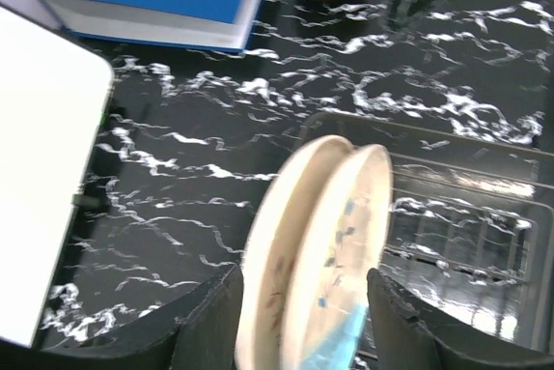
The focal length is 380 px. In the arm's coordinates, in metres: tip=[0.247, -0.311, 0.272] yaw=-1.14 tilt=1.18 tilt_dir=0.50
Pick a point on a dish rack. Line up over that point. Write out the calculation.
Dish rack: at (489, 216)
Where the gripper would land: (332, 307)
Error right in the image ≈ 0.156 m
Error up in the image ≈ 0.109 m
Image right, in the arm's axes = (cos(yaw), sin(yaw)) = (cos(-1.14), sin(-1.14)) = (0.418, -0.909)
Image up, in the arm's axes = (-sin(yaw), cos(yaw)) = (0.909, 0.418)
Move = error right × image right + error up × image up = 0.156 × (0.418, -0.909) + 0.109 × (0.909, 0.418) = (0.164, -0.096) m
Target = tip + move = (0.247, -0.311) + (0.164, -0.096) = (0.411, -0.407) m
Distance to move = √(0.164² + (-0.096)²) = 0.190 m
Lined up already (within 0.02 m)? 0.190 ≥ 0.02, so no
